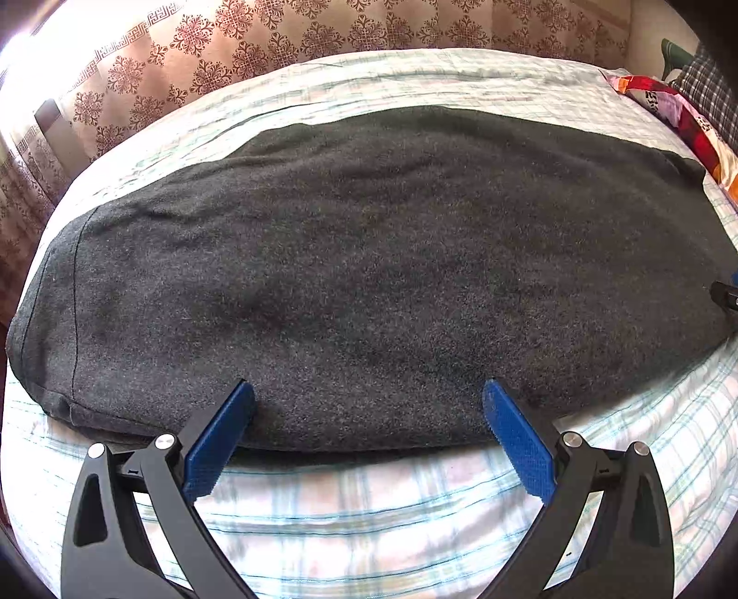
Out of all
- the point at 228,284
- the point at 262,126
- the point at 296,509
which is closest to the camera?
the point at 296,509

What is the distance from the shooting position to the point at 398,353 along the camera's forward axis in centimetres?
13.2

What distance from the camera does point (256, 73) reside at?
54.9 centimetres

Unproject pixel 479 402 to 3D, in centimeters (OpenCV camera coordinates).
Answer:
(5.2, 4.6, 11.9)

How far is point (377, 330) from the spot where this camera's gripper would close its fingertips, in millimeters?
23

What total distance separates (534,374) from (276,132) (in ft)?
0.916

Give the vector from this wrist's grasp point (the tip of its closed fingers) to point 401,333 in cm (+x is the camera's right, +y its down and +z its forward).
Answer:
(1.6, -2.0, 0.5)

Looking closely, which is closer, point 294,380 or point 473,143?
point 294,380

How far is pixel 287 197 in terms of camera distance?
17.8 cm

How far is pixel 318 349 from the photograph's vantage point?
138 mm

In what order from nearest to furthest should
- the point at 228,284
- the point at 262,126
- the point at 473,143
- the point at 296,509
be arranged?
the point at 296,509, the point at 228,284, the point at 473,143, the point at 262,126

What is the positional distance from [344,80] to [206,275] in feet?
1.159

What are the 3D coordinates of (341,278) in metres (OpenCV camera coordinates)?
(-0.014, -0.013, 0.153)

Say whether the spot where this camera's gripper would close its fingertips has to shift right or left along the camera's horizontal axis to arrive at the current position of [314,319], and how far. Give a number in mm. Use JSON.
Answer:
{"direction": "left", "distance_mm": 27}

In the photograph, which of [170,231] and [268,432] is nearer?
[268,432]

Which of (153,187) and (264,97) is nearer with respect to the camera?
(153,187)

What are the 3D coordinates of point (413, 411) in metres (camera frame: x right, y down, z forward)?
(0.020, 0.049, 0.119)

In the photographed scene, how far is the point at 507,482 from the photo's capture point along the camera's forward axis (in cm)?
10.6

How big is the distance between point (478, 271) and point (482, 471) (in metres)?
0.104

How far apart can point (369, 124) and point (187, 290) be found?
19.4 cm

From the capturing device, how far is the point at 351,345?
13.7 centimetres

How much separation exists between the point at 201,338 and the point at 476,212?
0.180 metres

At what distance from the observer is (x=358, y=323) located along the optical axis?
0.464ft

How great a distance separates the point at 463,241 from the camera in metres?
0.155

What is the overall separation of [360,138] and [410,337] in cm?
16.6

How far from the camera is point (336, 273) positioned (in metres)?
0.155

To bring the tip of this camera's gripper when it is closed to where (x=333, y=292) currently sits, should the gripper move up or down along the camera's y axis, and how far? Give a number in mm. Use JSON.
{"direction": "up", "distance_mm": 40}
